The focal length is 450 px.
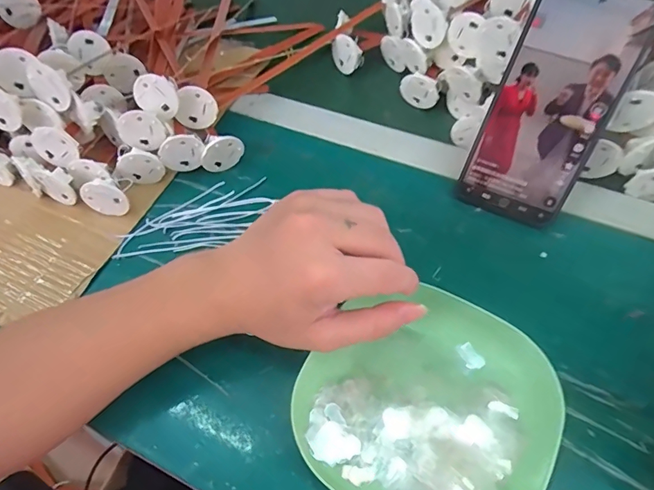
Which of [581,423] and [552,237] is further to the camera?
[552,237]

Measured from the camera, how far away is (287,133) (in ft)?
1.358

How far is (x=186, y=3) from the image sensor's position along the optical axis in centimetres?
54.6

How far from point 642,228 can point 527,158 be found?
111 mm

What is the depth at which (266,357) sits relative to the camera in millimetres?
316

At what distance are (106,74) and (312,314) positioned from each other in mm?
316

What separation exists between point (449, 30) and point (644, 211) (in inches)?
8.67

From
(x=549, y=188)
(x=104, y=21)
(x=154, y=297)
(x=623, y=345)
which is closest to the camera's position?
(x=154, y=297)

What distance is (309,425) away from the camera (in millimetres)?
276

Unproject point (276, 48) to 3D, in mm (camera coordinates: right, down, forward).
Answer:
(-57, -218, 495)

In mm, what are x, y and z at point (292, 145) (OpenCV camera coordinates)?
(-32, -90, 406)

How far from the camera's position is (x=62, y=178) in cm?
34.6

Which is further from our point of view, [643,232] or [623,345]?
[643,232]

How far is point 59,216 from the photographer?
0.372 metres

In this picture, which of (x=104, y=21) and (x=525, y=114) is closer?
(x=525, y=114)

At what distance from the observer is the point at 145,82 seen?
0.349 meters

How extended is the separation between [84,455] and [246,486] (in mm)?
691

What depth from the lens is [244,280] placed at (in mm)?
237

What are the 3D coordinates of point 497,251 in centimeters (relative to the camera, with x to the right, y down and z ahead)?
(13.1, 0.5, 36.2)

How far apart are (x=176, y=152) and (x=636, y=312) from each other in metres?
0.364

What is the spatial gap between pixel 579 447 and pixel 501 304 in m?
0.100

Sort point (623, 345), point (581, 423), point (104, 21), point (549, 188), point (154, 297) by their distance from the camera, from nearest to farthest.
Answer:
1. point (154, 297)
2. point (581, 423)
3. point (623, 345)
4. point (549, 188)
5. point (104, 21)

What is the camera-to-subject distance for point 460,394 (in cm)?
29.7
